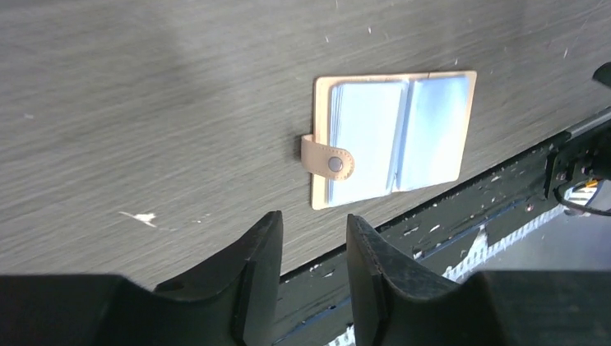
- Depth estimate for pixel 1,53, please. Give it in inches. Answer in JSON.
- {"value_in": 6.6}
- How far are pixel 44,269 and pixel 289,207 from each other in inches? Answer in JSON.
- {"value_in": 6.2}
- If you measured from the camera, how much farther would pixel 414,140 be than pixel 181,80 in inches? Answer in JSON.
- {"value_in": 3.6}
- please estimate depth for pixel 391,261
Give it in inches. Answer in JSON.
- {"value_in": 3.5}
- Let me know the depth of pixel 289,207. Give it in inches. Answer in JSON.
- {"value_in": 10.8}
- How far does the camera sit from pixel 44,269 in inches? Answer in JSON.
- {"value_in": 8.4}
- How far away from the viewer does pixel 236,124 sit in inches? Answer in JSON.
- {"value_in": 9.1}
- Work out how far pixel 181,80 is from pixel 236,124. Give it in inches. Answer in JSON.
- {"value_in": 1.7}
